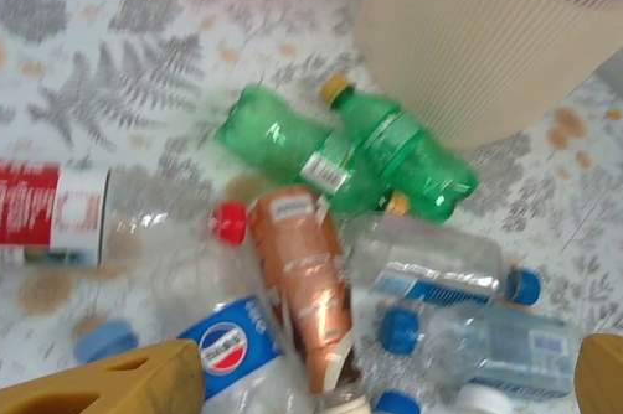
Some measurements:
(1) If a grasp were aimed at the exact centre of this view, on which side of the bin @ (x=484, y=44) would the gripper close, left or right?
Solution: left
(2) Which way should the gripper drift, left or right, to bump into the bin @ (x=484, y=44)?
Solution: right
